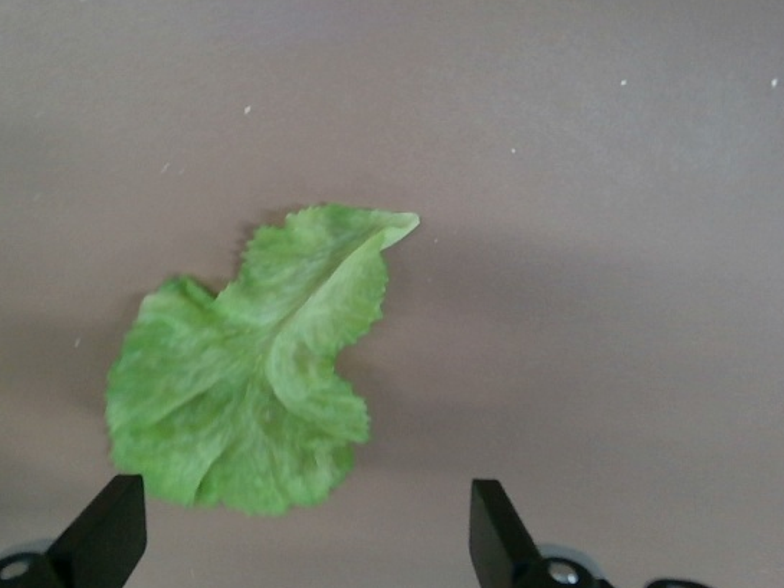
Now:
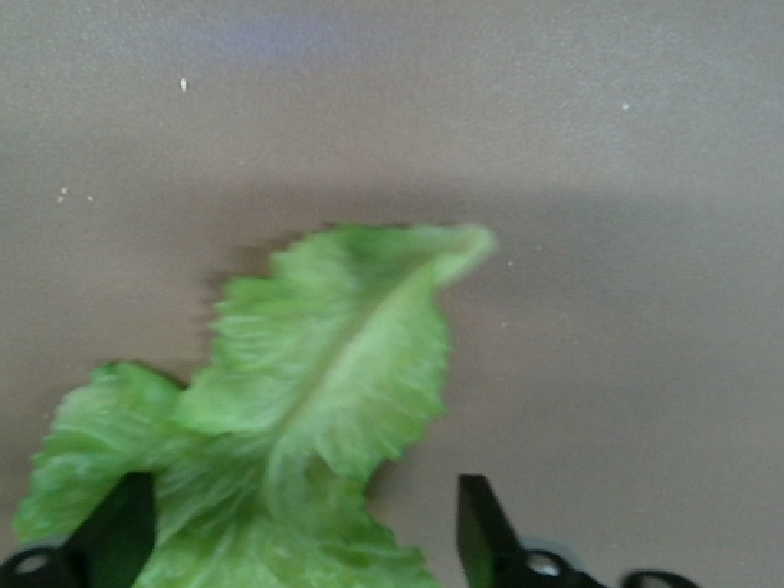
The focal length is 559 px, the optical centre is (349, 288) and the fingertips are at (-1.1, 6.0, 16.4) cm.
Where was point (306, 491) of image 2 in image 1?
[292, 367]
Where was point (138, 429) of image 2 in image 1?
[190, 318]
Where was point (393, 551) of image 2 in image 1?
[343, 409]
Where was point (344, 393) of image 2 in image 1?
[322, 306]
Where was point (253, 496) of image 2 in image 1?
[254, 375]
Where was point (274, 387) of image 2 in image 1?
[276, 299]
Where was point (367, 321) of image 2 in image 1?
[339, 266]
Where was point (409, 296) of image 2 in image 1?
[367, 250]
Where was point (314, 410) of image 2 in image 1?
[302, 316]
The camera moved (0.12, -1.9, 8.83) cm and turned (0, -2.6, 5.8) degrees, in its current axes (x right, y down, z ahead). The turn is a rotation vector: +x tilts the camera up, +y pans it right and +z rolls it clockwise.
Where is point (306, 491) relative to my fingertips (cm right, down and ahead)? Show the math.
In image 1: (292, 367)
Lens distortion: small
With the camera's turn undone = (292, 367) rotated by (0, 2.6, -5.8) degrees = (326, 371)
Disparity in y = 371 - 491 = -120 px
Pixels from centre = 371 - 288 = 83 px
Depth = (focal length * move down - pixels from centre * move ahead) / disparity = (559 * (-1.9) - 83 * 8.83) / (-120) = (-1062.1 - 732.89) / (-120) = -1794.99 / (-120) = 15.0 cm
Right of the camera = (x - centre x) * depth / focal length = (306 - 349) * 15.0 / 559 = -1.2 cm
Down from the camera = (y - centre y) * depth / focal length = (491 - 288) * 15.0 / 559 = 5.4 cm
From the fingertips = (right, down, depth) - fingertips = (-1.2, 5.4, 15.0) - (-1.1, 6.0, 16.4) = (-0.1, -0.6, -1.4) cm
If I closed now, would that point be between the fingertips? yes
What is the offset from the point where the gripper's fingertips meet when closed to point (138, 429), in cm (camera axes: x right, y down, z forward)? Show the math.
In image 1: (190, 318)
Lens distortion: small
With the camera's turn undone = (190, 318) rotated by (0, 2.6, -5.8) degrees = (221, 332)
Disparity in y = 332 - 429 = -97 px
Pixels from centre = 332 - 288 = 44 px
Depth = (focal length * move down - pixels from centre * move ahead) / disparity = (559 * (-1.9) - 44 * 8.83) / (-97) = (-1062.1 - 388.52) / (-97) = -1450.62 / (-97) = 15.0 cm
Right of the camera = (x - centre x) * depth / focal length = (138 - 349) * 15.0 / 559 = -5.7 cm
Down from the camera = (y - centre y) * depth / focal length = (429 - 288) * 15.0 / 559 = 3.8 cm
From the fingertips = (right, down, depth) - fingertips = (-5.7, 3.8, 15.0) - (-1.1, 6.0, 16.4) = (-4.6, -2.2, -1.4) cm
If I closed now, would that point be between the fingertips? no
